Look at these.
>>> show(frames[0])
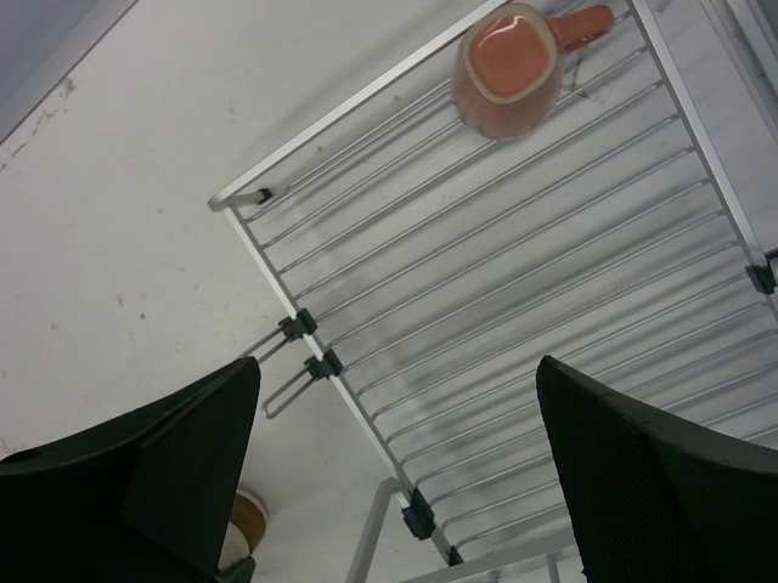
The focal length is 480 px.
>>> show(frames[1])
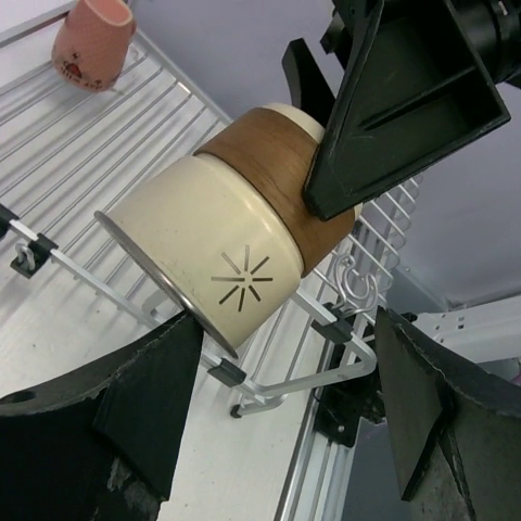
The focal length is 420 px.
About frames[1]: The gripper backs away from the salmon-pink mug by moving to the right.
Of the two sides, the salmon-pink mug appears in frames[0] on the right.
